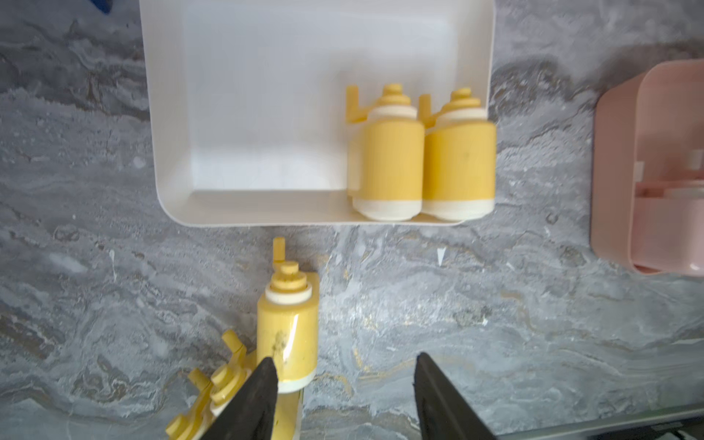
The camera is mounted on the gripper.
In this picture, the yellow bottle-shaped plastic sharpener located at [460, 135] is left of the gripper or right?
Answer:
Right
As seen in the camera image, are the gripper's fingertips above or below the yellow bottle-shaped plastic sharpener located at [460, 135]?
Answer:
Below
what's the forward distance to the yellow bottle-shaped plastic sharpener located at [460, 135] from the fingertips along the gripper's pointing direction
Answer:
About 110mm
